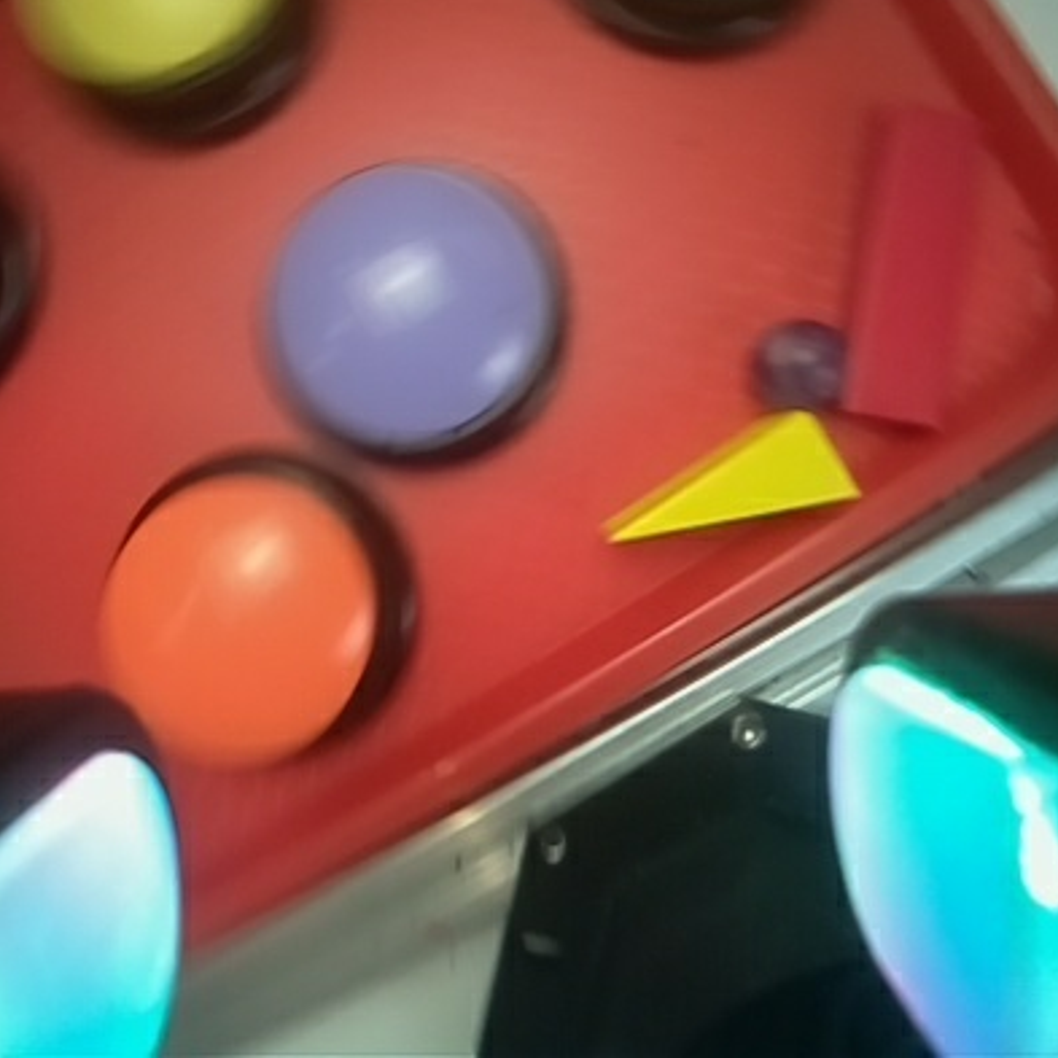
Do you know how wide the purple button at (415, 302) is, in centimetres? 7.9 cm
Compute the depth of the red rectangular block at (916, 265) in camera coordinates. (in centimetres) 25.0 cm
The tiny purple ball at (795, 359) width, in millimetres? 24 mm
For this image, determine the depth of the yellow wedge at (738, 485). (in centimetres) 23.1 cm
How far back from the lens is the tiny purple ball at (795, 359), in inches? 9.4 in
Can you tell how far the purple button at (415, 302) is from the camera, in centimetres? 23.3 cm
